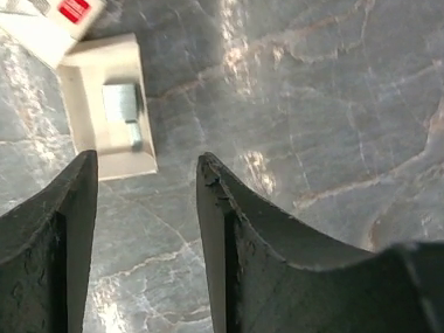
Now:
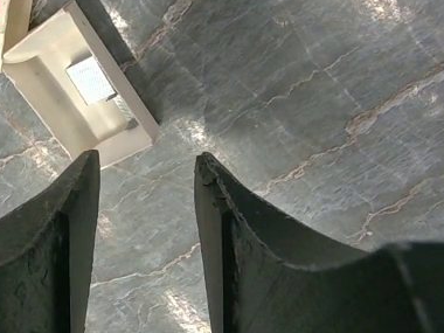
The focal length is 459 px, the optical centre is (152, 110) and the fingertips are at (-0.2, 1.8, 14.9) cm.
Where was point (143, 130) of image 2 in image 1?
[150, 156]
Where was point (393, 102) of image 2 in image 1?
[331, 191]
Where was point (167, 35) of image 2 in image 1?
[195, 88]
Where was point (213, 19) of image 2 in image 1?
[235, 89]
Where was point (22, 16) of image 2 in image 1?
[86, 29]
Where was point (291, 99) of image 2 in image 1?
[266, 168]
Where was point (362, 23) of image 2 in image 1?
[333, 130]
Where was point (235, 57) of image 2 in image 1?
[238, 124]
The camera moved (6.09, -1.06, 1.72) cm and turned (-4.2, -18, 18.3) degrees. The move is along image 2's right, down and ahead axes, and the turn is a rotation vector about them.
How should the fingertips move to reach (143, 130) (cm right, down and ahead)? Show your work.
Same point in image 1: (150, 156)
Lens distortion: small
With the camera's turn undone = (150, 156) rotated by (4.2, 18, -18.3) degrees = (306, 98)
Shift in x = 306 - 143 = 163 px
Pixels from centre = 306 - 152 = 154 px
Depth = (focal length * move right - pixels from centre * move ahead) / shift = (459 * 6.09 - 154 * 1.72) / 163 = (2795.31 - 264.88) / 163 = 2530.43 / 163 = 15.5 cm
Right of the camera = (x - centre x) * depth / focal length = (143 - 152) * 15.5 / 459 = -0.3 cm
Down from the camera = (y - centre y) * depth / focal length = (130 - 110) * 15.5 / 459 = 0.7 cm
From the fingertips = (right, down, depth) - fingertips = (-0.3, 0.7, 15.5) - (-0.2, 1.8, 14.9) = (-0.1, -1.1, 0.6) cm
If I closed now, would that point be between the fingertips? maybe
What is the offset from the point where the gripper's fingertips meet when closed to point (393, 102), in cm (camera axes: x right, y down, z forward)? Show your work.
Same point in image 1: (331, 191)
Lens distortion: small
With the camera's turn undone = (331, 191) rotated by (4.2, 18, -18.3) degrees = (539, 72)
Shift in x = 539 - 393 = 146 px
Pixels from centre = 539 - 152 = 387 px
Depth = (focal length * move right - pixels from centre * move ahead) / shift = (459 * 6.09 - 387 * 1.72) / 146 = (2795.31 - 665.64) / 146 = 2129.67 / 146 = 14.6 cm
Right of the camera = (x - centre x) * depth / focal length = (393 - 152) * 14.6 / 459 = 7.7 cm
Down from the camera = (y - centre y) * depth / focal length = (102 - 110) * 14.6 / 459 = -0.3 cm
From the fingertips = (right, down, depth) - fingertips = (7.7, -0.3, 14.6) - (-0.2, 1.8, 14.9) = (7.9, -2.1, -0.3) cm
If I closed now, would that point be between the fingertips? no
